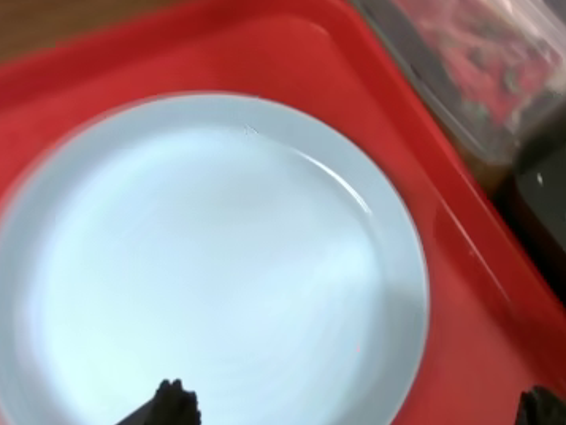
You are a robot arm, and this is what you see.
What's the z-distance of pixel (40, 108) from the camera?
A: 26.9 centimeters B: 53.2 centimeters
A: 26.9 centimeters
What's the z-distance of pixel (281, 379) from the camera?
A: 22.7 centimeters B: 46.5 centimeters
A: 22.7 centimeters
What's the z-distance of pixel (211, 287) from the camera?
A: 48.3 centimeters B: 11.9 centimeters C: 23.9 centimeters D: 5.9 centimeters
C: 23.9 centimeters
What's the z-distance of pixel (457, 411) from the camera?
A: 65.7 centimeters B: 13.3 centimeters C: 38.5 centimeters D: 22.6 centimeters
D: 22.6 centimeters
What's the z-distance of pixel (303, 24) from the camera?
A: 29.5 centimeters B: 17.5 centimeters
A: 29.5 centimeters
